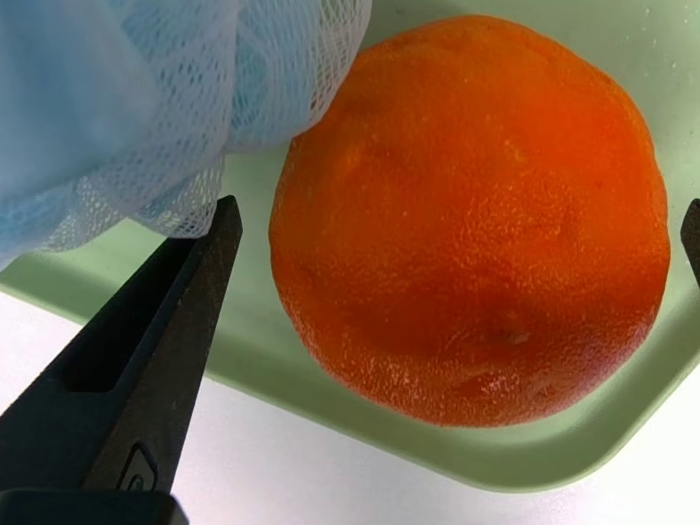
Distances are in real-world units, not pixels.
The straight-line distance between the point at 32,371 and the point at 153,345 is 14 cm.
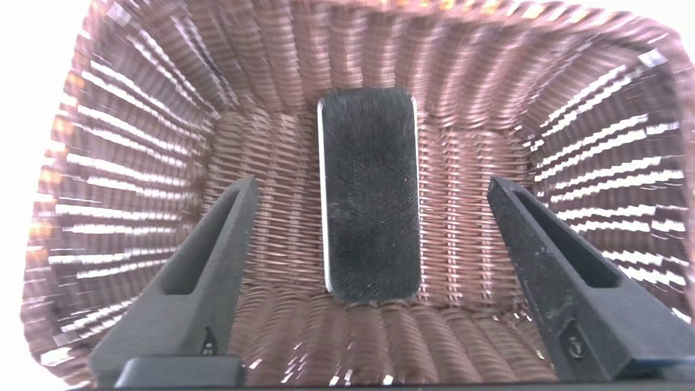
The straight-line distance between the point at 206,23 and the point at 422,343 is 22 cm.
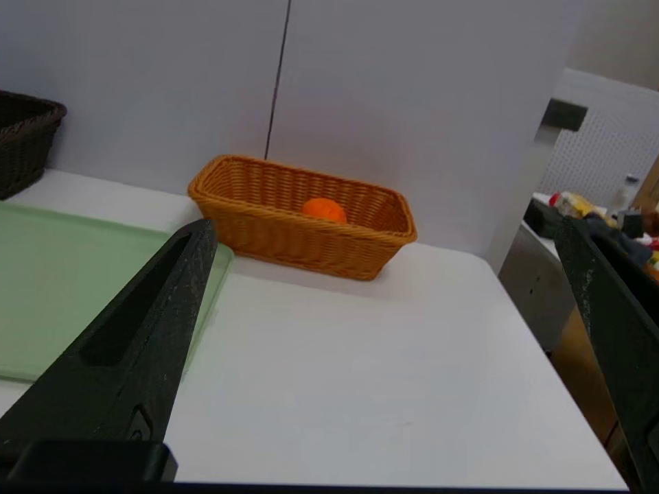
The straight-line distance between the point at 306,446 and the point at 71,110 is 61 cm.
